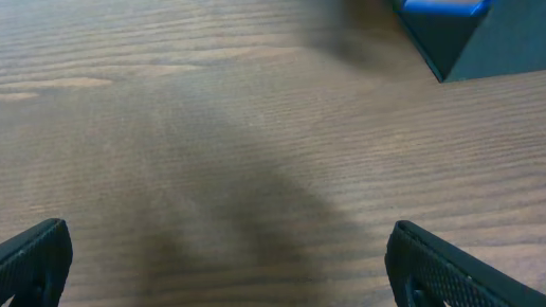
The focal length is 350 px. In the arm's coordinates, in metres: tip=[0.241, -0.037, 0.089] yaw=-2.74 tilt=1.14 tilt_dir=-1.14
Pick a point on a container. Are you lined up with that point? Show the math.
Container: pixel (477, 26)
Spot straight below the gripper: below the image
Gap right in the image ≈ 0.158 m
Gap up in the image ≈ 0.149 m
Image right, in the arm's axes = (cos(yaw), sin(yaw)) = (cos(-2.74), sin(-2.74)) = (-0.920, -0.391)
Image up, in the arm's axes = (-sin(yaw), cos(yaw)) = (0.391, -0.920)
Move = gap right × image right + gap up × image up = 0.158 × (-0.920, -0.391) + 0.149 × (0.391, -0.920) = (-0.087, -0.199) m
New position = tip + move = (0.241, -0.037) + (-0.087, -0.199) = (0.154, -0.236) m
Length of the move = √((-0.087)² + (-0.199)²) = 0.217 m
Lined up (within 0.02 m)? 0.217 ≥ 0.02, so no
